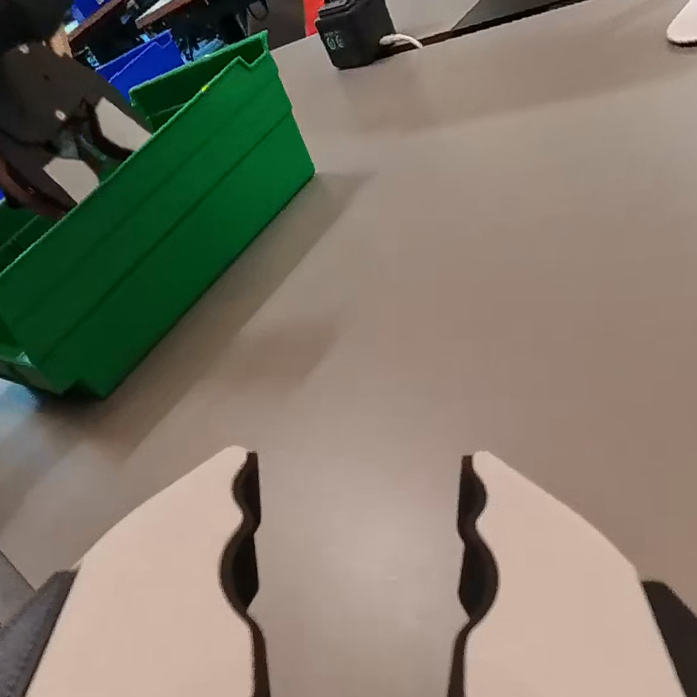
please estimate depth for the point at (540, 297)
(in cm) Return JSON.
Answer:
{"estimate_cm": 31.2}
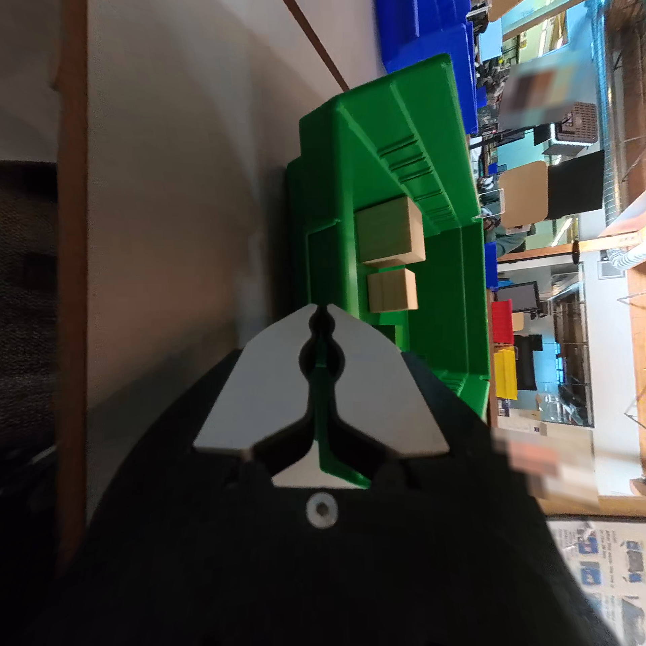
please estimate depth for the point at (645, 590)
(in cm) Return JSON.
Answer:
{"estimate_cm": 36.6}
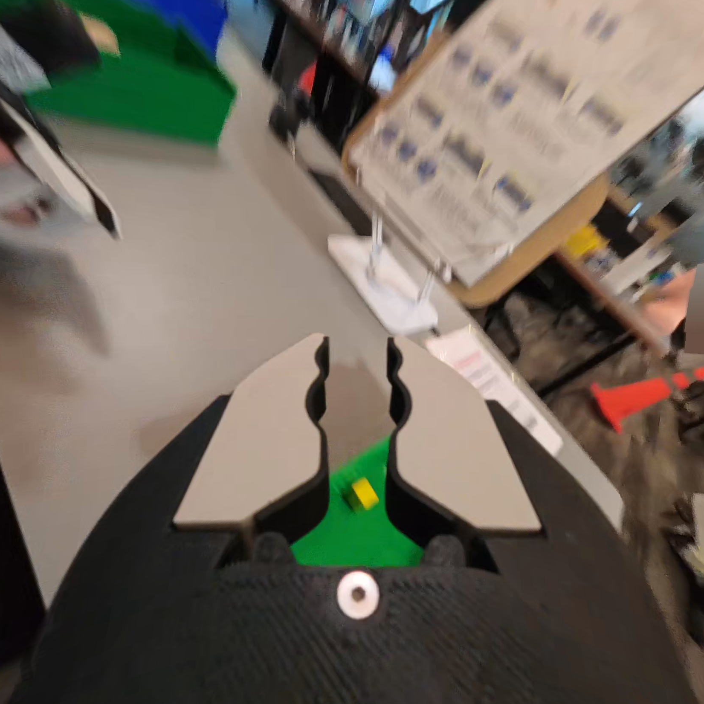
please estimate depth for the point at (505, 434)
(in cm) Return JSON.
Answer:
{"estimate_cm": 8.3}
